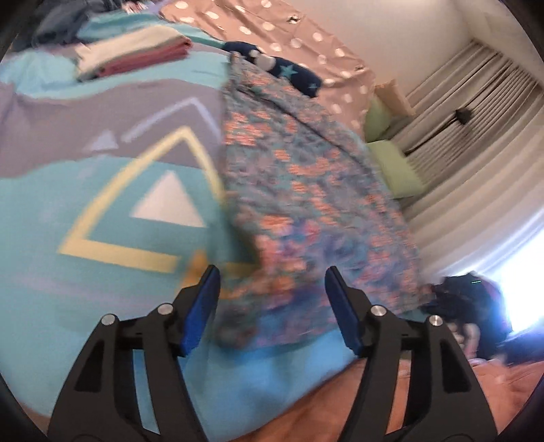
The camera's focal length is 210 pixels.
Which is further into the scene, the surface at (320, 293) or the surface at (105, 294)?
Answer:
The surface at (320, 293)
Estimate the distance between the camera and the surface at (268, 268).
Answer:
126 mm
What's the distance from my viewpoint to the surface at (334, 137)?
Answer:
415 mm
Would you say the surface at (193, 251) lies more than 50 mm from where the camera is?
Answer:
Yes
